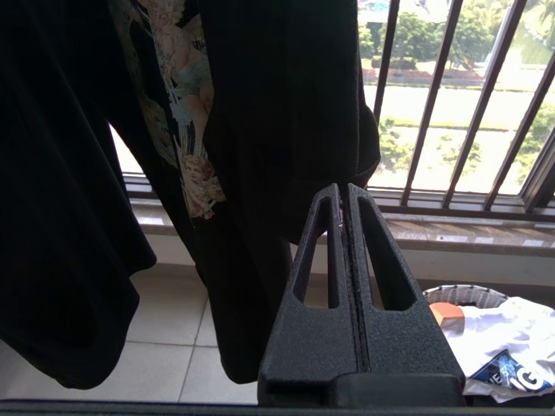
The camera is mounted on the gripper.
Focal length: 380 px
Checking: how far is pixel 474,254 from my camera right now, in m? 1.132m
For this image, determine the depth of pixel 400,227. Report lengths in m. 1.165m
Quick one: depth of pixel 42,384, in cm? 116.7cm
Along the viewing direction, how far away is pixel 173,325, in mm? 1295mm
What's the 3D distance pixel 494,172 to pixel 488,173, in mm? 17mm
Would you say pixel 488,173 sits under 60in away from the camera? yep
